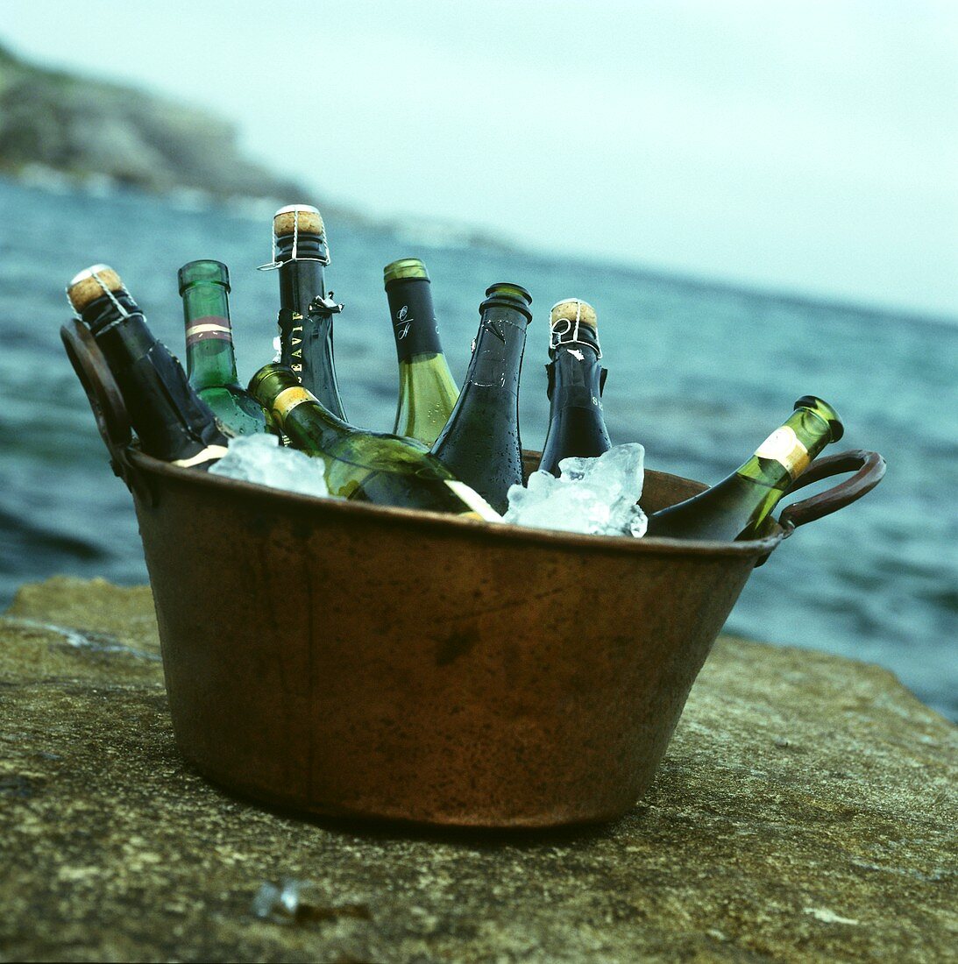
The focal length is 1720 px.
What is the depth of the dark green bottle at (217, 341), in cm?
102.1
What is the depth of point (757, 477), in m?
0.997
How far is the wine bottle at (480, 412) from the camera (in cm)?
103.7
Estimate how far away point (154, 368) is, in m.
0.926
